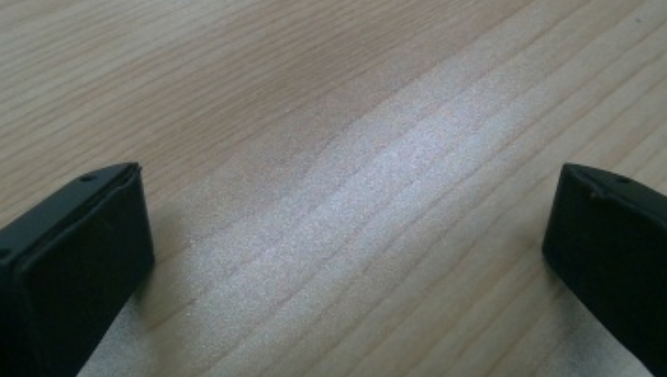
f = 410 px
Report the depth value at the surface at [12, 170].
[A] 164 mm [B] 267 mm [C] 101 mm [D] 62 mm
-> C
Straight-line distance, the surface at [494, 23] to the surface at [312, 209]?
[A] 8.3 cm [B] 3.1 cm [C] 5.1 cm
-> A
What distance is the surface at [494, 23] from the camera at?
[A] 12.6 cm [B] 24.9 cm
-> A
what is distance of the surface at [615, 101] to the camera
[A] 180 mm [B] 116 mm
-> B
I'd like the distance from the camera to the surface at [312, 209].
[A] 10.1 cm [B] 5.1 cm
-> A
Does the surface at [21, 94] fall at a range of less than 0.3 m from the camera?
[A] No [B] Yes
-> B
